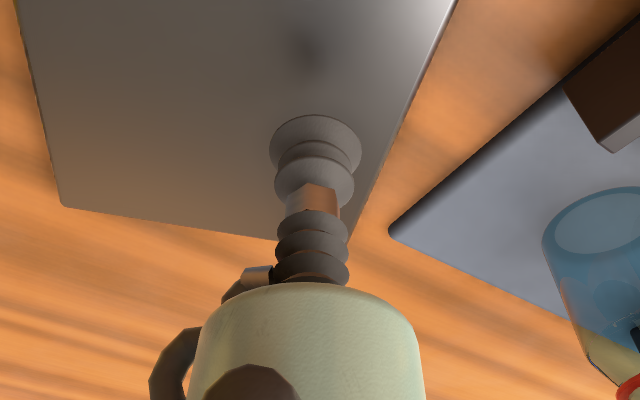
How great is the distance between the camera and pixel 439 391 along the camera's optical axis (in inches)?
13.26

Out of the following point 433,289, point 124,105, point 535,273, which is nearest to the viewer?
point 124,105

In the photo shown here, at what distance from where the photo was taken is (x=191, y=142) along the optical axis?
0.525 feet

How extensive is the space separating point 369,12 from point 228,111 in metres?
0.055

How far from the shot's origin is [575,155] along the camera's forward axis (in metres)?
0.167

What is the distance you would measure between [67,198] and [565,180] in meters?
0.194

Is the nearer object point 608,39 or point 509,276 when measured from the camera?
point 608,39

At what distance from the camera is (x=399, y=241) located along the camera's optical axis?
20.5cm

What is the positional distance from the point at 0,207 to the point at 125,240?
0.053 meters

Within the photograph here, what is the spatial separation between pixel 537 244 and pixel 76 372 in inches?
12.15

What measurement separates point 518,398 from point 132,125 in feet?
1.091

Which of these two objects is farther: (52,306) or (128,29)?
(52,306)

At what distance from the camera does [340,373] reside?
0.062 meters

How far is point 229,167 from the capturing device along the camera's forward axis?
168 millimetres

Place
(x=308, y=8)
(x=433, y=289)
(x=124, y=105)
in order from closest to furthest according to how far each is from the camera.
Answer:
(x=308, y=8) < (x=124, y=105) < (x=433, y=289)

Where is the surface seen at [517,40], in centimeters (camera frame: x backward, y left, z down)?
(-14.2, -6.1, -4.9)

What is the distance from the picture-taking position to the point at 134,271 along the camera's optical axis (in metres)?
0.233

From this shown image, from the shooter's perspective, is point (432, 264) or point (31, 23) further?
point (432, 264)

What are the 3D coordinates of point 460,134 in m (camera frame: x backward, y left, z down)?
(-0.168, -0.051, -0.024)

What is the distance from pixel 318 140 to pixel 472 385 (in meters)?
0.281

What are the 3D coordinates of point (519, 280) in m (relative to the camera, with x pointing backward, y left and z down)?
(-0.224, -0.097, 0.039)

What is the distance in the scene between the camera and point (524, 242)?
0.203 m

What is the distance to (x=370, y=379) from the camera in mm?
63
